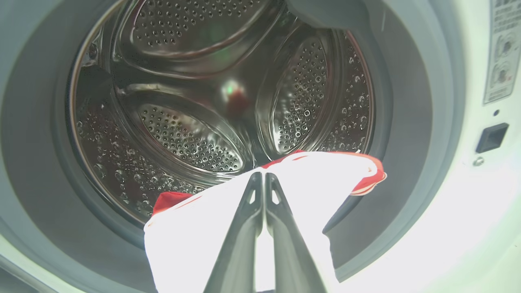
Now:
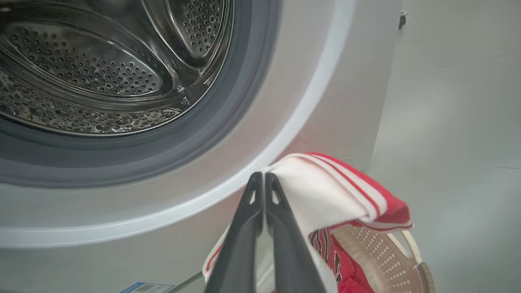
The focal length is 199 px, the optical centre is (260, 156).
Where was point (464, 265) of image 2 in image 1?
out of view
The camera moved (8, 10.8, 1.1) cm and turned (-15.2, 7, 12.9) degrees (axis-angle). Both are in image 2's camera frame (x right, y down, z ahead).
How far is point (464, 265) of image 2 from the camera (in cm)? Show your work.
Same point in image 1: out of view, so can't triangulate
Depth by eye ≈ 39.5 cm
